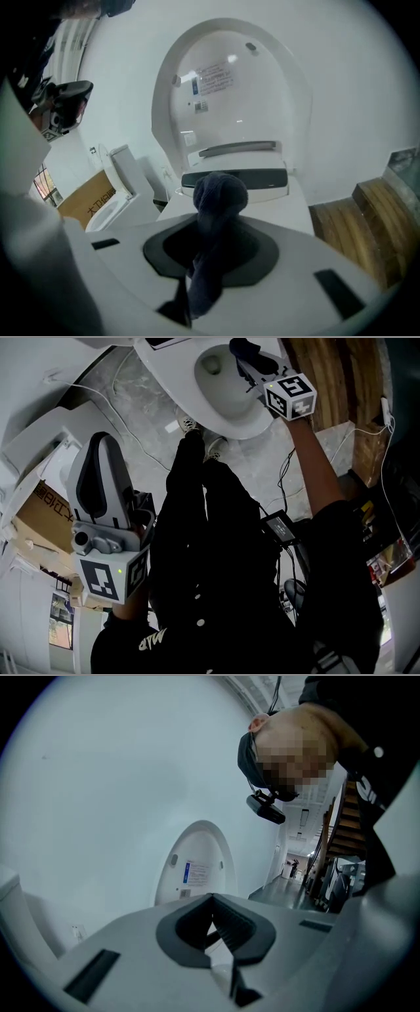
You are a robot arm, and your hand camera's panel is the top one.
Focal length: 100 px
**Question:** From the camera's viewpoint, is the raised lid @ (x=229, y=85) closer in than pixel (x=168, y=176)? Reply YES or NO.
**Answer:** YES

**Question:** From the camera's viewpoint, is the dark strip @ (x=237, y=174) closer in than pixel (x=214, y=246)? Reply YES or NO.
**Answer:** NO

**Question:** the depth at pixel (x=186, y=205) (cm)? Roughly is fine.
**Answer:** 28 centimeters

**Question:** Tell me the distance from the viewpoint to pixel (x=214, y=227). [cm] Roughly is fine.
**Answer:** 9 centimeters

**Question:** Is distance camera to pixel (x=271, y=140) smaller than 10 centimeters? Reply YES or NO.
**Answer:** NO

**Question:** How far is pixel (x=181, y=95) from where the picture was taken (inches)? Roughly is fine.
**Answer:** 11 inches

